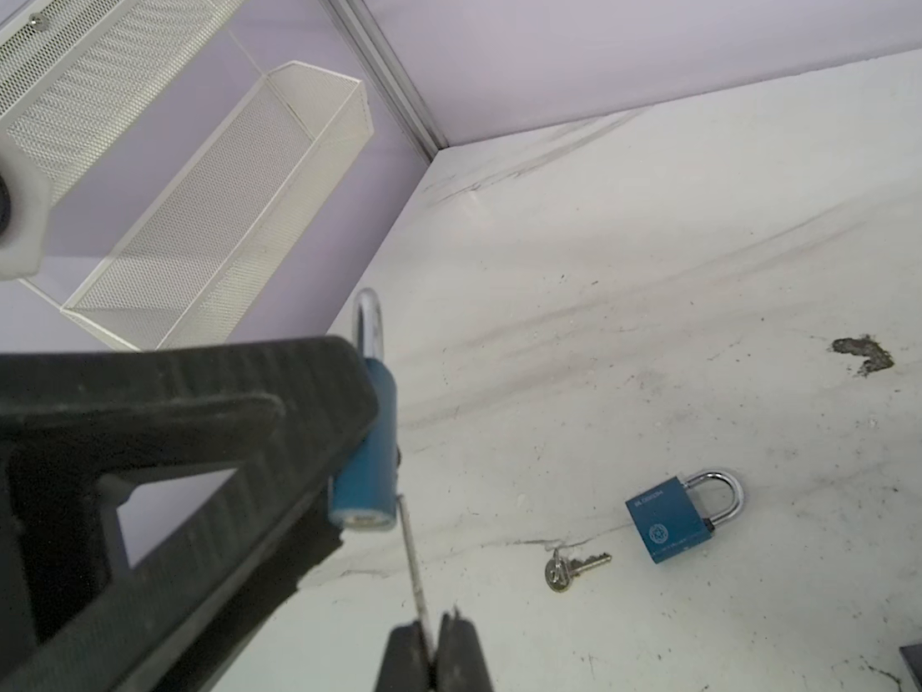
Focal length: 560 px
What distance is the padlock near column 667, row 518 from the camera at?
32.5 centimetres
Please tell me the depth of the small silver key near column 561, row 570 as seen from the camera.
35.5 centimetres
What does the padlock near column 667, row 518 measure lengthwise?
6.3 centimetres
